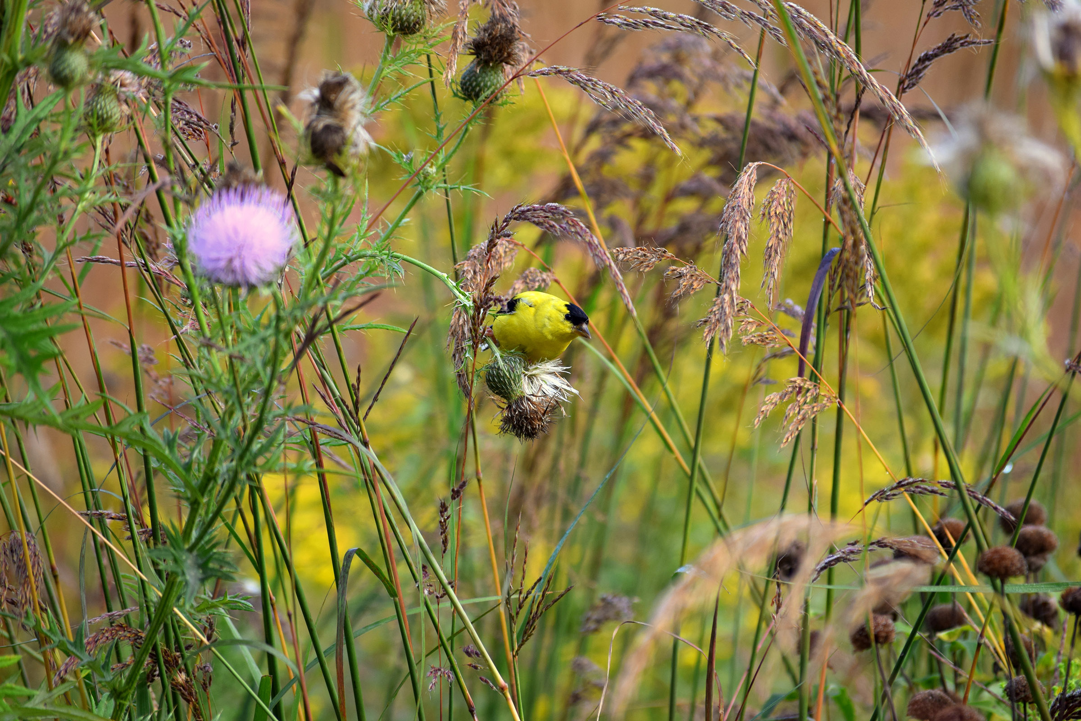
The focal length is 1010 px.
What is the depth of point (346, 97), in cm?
46.3
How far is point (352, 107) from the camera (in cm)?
46.4
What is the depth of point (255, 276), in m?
0.45
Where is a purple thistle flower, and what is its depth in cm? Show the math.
Location: (242, 236)
Edges: (195, 258), (292, 212)
Size in pixels = sqrt((292 - 195)^2 + (258 - 212)^2) = 107 px
True size: about 4.8 cm
Distance = focal length * true size / size in pixels = 1010 * 4.8 / 107 = 45.3 cm
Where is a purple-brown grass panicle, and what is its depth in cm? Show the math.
Location: (731, 256)
Edges: (722, 351), (750, 163)
Size in pixels = sqrt((750 - 722)^2 + (351 - 163)^2) = 190 px
True size: about 11.4 cm
Distance = focal length * true size / size in pixels = 1010 * 11.4 / 190 = 60.6 cm
